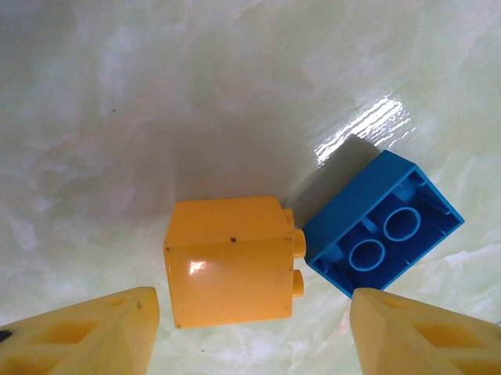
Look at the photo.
Input: Estimate from the photo: is the blue brick @ 383,226 more than 2 cm from the gripper's fingertips in a straight line? True or false?
Output: True
Input: Someone wants to drag the yellow-orange brick @ 230,262 to the blue brick @ 383,226. Do they drag it right or left in the picture?
Output: right
